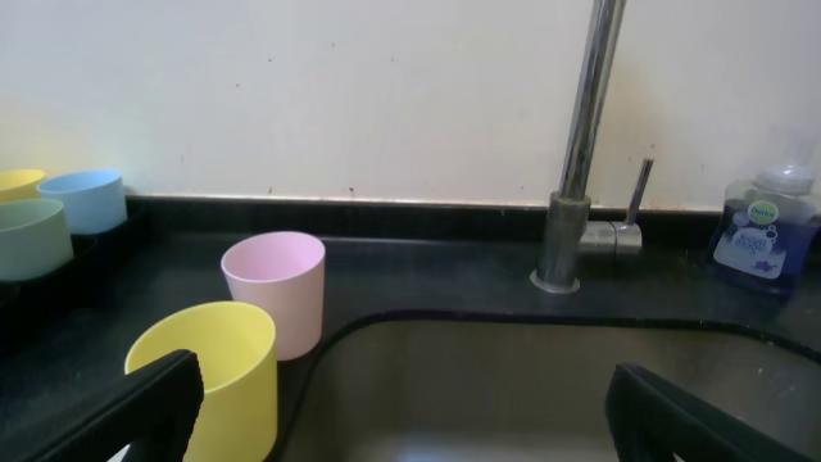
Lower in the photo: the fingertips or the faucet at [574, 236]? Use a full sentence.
In the photo, the fingertips appear lower than the faucet at [574, 236].
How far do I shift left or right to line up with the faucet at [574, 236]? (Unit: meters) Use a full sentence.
Measured left/right from the fingertips, the faucet at [574, 236] sits 0.148 meters right.
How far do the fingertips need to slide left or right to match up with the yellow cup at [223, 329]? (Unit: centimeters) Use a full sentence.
Measured sideways from the fingers, the position of the yellow cup at [223, 329] is 11.6 centimeters left.
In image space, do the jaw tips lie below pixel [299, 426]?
No.
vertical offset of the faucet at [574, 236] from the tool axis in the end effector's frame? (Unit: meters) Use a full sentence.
The gripper's vertical error to the faucet at [574, 236], expressed in its own frame, is 0.112 meters down.
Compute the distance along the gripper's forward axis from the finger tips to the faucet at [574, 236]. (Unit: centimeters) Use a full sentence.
The approach-axis offset between the TCP and the faucet at [574, 236] is 27.1 centimeters.
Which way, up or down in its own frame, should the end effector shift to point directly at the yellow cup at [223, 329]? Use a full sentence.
In the gripper frame, the vertical direction toward the yellow cup at [223, 329] is down.
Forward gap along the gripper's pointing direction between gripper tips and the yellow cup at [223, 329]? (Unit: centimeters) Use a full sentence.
In the pointing direction, the distance still to close between the jaws and the yellow cup at [223, 329] is 12.4 centimeters.
